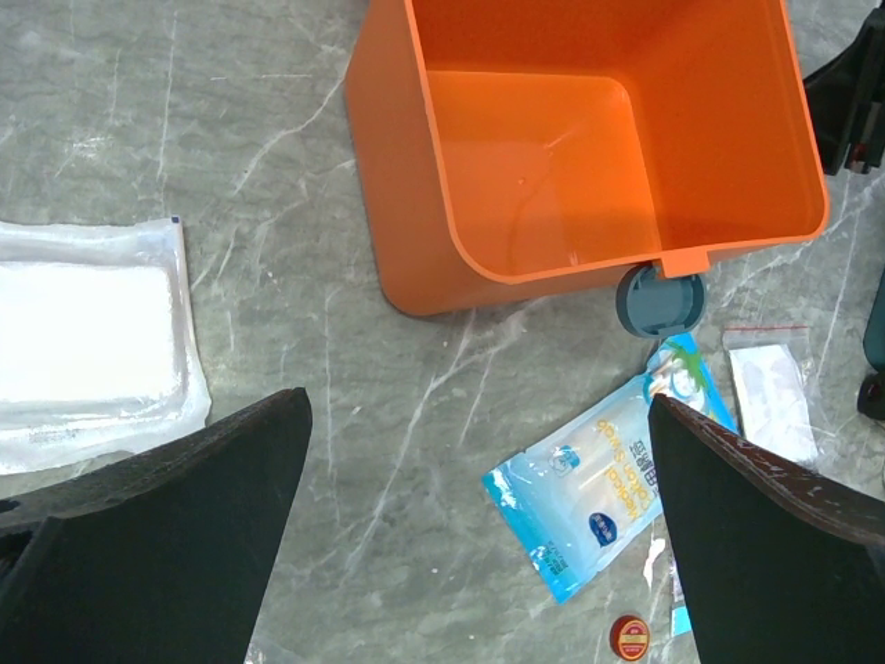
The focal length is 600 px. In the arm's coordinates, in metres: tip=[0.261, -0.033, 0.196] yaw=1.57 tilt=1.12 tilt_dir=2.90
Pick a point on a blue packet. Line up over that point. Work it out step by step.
Blue packet: pixel (574, 487)
Spot straight below the gripper: (335, 423)
Gap right in the image ≈ 0.141 m
Gap up in the image ≈ -0.035 m
Image right, in the arm's axes = (cos(yaw), sin(yaw)) = (cos(1.57), sin(1.57)) = (0.001, 1.000)
Image up, in the arm's axes = (-sin(yaw), cos(yaw)) = (-1.000, 0.001)
Move = gap right × image right + gap up × image up = 0.141 × (0.001, 1.000) + (-0.035) × (-1.000, 0.001) = (0.035, 0.141) m
New position = tip + move = (0.261, -0.033) + (0.035, 0.141) = (0.296, 0.108) m
Distance to move = √(0.035² + 0.141²) = 0.145 m
Lined up before the move (within 0.02 m)? 0.145 ≥ 0.02, so no
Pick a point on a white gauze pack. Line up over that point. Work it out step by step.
White gauze pack: pixel (78, 381)
Spot straight below the gripper: (335, 423)
Gap right in the image ≈ -0.113 m
Gap up in the image ≈ 0.014 m
Image right, in the arm's axes = (cos(yaw), sin(yaw)) = (cos(1.57), sin(1.57)) = (0.001, 1.000)
Image up, in the arm's axes = (-sin(yaw), cos(yaw)) = (-1.000, 0.001)
Move = gap right × image right + gap up × image up = -0.113 × (0.001, 1.000) + 0.014 × (-1.000, 0.001) = (-0.014, -0.113) m
New position = tip + move = (0.261, -0.033) + (-0.014, -0.113) = (0.247, -0.146) m
Distance to move = √((-0.014)² + (-0.113)²) = 0.114 m
Lined up before the move (within 0.02 m)? 0.114 ≥ 0.02, so no
